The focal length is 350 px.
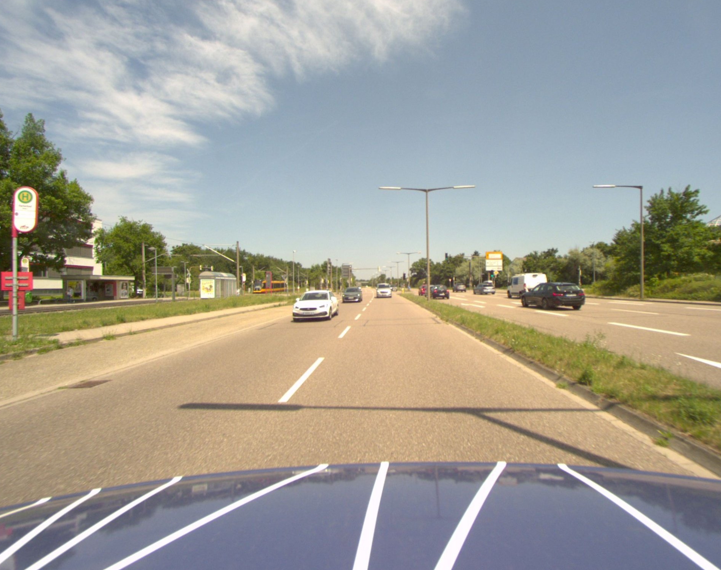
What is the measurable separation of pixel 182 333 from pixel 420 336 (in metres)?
9.02

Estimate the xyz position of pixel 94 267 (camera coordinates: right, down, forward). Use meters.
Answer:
(-39.25, -2.50, 54.67)

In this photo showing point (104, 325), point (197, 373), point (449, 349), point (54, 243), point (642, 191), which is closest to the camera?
point (197, 373)

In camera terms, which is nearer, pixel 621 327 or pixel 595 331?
pixel 595 331

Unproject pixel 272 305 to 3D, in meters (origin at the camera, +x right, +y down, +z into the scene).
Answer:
(-7.05, 1.69, 28.93)

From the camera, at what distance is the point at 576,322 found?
12.7 m

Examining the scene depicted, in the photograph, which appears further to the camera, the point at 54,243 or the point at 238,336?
the point at 54,243

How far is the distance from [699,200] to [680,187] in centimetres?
275

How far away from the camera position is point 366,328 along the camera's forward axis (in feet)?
44.5

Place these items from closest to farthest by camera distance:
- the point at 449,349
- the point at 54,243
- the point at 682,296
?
the point at 449,349
the point at 682,296
the point at 54,243

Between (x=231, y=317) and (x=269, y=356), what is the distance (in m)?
11.7

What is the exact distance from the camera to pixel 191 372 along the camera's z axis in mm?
7563

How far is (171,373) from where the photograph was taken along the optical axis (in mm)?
7554

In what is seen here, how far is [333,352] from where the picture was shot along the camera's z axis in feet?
29.7

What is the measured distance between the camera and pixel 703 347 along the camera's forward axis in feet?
24.2

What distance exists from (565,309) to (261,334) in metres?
13.5

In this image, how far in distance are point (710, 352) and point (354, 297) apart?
2798cm

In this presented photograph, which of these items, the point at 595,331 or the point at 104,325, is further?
the point at 104,325

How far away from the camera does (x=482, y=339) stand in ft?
30.6

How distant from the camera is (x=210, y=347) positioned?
10.7 metres

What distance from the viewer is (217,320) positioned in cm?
1793

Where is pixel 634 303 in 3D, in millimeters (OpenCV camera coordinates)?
(19369, 1298, 22896)

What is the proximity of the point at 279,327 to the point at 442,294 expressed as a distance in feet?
72.5
